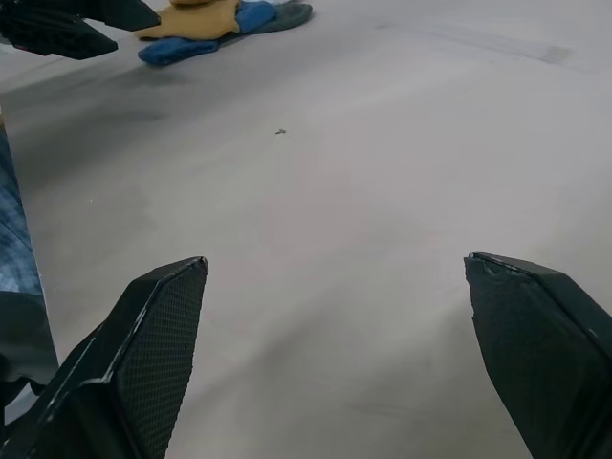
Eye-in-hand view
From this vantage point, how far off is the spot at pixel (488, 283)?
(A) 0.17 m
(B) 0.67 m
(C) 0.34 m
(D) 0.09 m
D
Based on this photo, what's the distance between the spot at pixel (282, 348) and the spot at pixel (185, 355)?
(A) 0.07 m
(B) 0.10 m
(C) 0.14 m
A
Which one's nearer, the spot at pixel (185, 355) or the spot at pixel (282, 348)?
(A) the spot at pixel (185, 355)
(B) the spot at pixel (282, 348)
A
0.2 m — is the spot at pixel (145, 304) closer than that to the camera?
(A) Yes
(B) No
A
